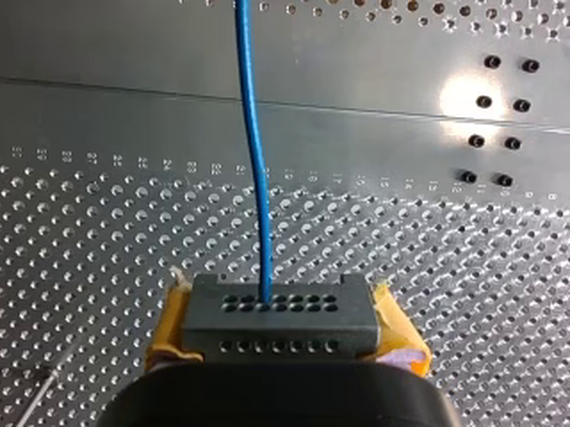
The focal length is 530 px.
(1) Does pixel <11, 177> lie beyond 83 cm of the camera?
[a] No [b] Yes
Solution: [a] No
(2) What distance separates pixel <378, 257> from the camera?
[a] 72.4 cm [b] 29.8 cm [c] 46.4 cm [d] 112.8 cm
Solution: [c] 46.4 cm
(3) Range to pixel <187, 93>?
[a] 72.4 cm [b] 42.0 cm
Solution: [b] 42.0 cm
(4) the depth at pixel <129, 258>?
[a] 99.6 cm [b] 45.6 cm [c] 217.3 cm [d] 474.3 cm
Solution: [b] 45.6 cm
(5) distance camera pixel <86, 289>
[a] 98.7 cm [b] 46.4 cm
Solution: [b] 46.4 cm
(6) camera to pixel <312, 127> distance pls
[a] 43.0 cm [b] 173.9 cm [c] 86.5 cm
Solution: [a] 43.0 cm
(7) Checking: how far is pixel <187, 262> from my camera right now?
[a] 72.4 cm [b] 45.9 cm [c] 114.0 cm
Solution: [b] 45.9 cm
